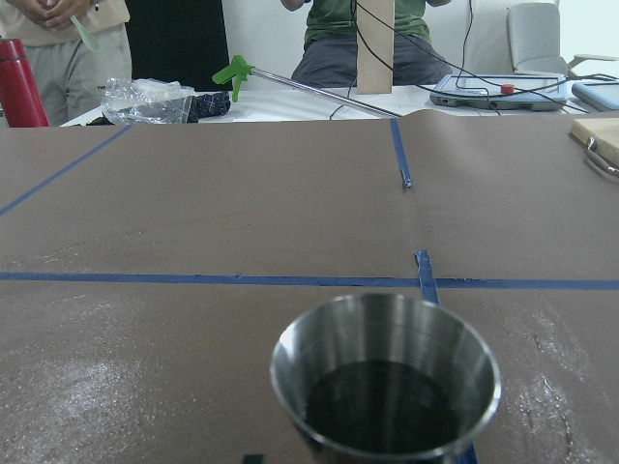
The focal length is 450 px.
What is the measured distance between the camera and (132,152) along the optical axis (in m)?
0.591

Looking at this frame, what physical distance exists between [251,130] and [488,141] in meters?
0.317

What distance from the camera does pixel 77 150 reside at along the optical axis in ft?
2.006

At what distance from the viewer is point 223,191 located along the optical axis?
465 millimetres

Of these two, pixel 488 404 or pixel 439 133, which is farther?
pixel 439 133

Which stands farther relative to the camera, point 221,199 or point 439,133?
point 439,133

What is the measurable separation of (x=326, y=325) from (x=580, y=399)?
0.580 feet

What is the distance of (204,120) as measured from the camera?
1.073 meters

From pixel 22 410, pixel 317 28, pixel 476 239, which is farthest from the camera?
pixel 317 28

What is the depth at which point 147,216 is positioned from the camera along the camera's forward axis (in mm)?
426

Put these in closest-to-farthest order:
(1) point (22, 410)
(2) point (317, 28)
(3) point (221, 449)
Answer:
(3) point (221, 449) < (1) point (22, 410) < (2) point (317, 28)

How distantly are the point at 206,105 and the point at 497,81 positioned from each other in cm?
72.5

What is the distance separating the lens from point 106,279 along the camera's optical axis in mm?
337

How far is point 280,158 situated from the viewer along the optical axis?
1.782 feet

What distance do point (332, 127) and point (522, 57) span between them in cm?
186.2

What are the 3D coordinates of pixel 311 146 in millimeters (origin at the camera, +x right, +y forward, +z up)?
(2, 571, 112)

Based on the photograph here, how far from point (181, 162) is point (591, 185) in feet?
1.452

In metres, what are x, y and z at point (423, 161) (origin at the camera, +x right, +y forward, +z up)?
(0.127, 0.505, 0.082)

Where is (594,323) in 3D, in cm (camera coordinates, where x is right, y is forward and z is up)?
(17.0, 26.8, -5.3)

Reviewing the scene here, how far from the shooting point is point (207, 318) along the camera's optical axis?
0.292m

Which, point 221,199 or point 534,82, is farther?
point 534,82

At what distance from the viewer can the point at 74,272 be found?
349mm

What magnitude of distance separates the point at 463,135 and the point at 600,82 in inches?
29.49
